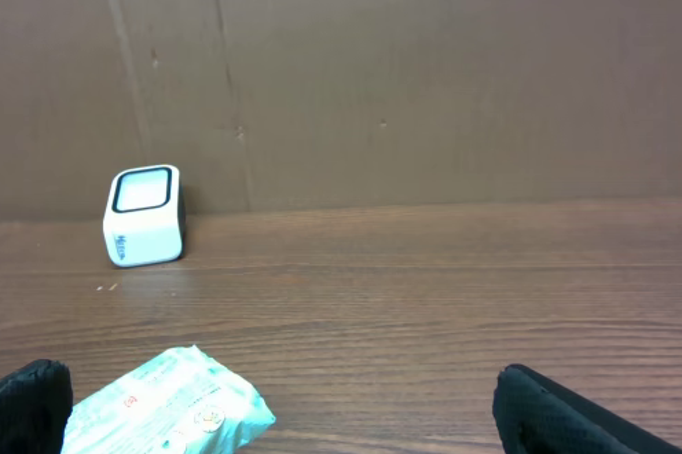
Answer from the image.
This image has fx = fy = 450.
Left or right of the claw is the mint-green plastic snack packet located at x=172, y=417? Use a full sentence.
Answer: To line up with the mint-green plastic snack packet located at x=172, y=417, the gripper must shift left.
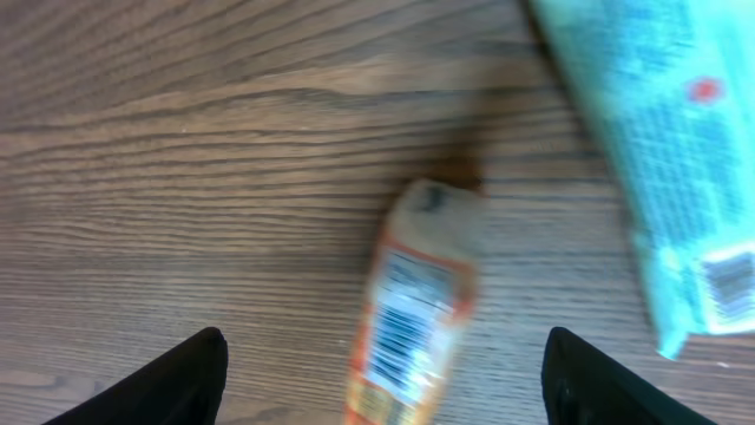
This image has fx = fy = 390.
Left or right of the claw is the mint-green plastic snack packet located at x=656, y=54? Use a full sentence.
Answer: To line up with the mint-green plastic snack packet located at x=656, y=54, the gripper must shift right.
